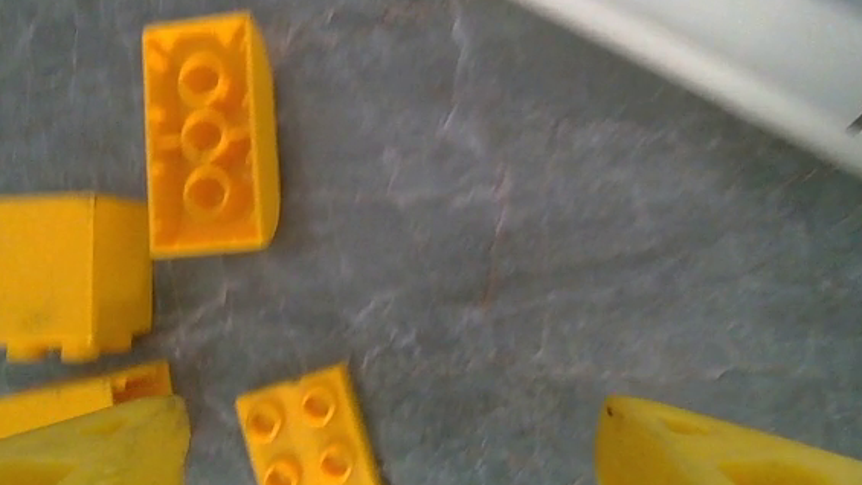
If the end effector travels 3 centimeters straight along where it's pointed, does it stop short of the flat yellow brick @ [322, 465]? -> Yes.
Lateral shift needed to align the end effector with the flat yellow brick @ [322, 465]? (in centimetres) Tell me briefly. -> For the flat yellow brick @ [322, 465]: 1.9 centimeters to the left.
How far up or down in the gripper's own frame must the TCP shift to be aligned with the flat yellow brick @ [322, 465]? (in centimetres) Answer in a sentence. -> The up/down offset of the flat yellow brick @ [322, 465] from the tool axis, in gripper coordinates, is 6.3 centimeters down.
